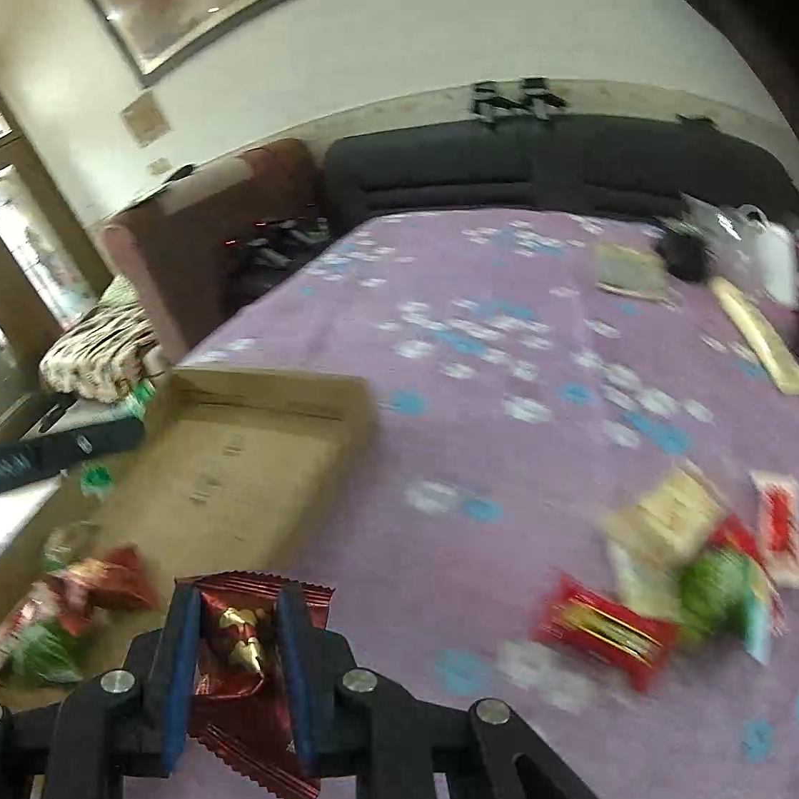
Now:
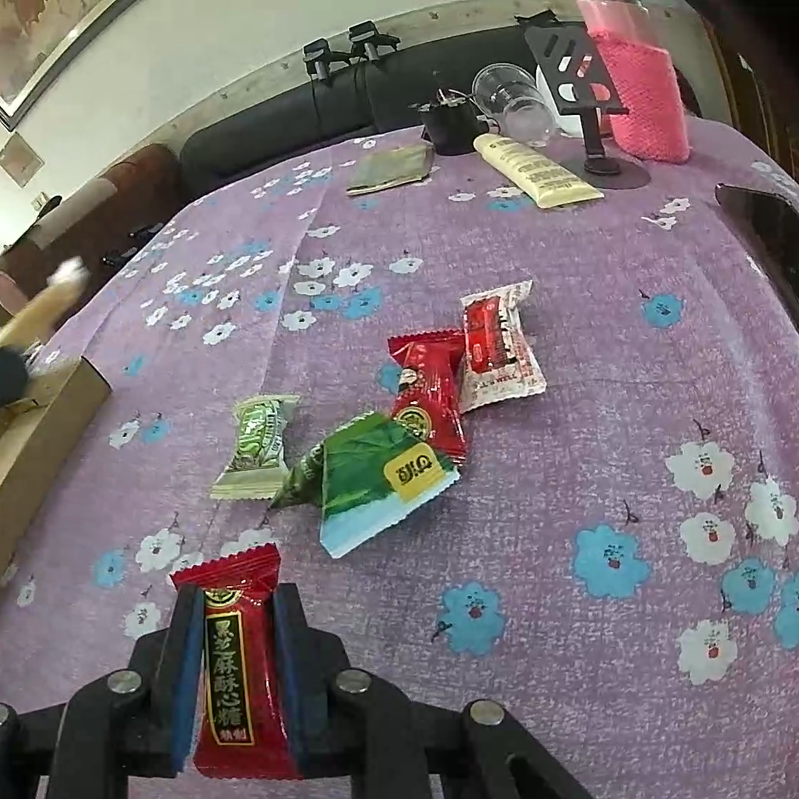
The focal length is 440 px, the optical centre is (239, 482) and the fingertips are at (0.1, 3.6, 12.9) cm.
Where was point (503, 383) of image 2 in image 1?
[786, 570]
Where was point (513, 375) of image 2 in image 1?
[791, 566]
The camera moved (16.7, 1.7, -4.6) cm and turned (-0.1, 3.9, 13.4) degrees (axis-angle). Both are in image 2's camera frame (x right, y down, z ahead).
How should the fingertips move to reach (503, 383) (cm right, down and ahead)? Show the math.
Match in image 1: (786, 570)
Lens distortion: too large to triangulate
Depth ~ 13.8 cm
Right of the camera ~ 9.7 cm
Down from the camera ~ -3.7 cm
Offset = (right, down, depth) - fingertips = (9.7, -3.7, 13.8) - (0.1, 3.6, 12.9) = (9.6, -7.3, 0.9) cm
Would the fingertips close on that exact spot? no
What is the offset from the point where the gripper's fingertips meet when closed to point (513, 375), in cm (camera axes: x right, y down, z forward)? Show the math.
Match in image 1: (791, 566)
Lens distortion: too large to triangulate
Depth ~ 13.5 cm
Right of the camera ~ 10.1 cm
Down from the camera ~ -3.9 cm
Offset = (right, down, depth) - fingertips = (10.1, -3.9, 13.5) - (0.1, 3.6, 12.9) = (10.0, -7.5, 0.6) cm
Would the fingertips close on that exact spot? no
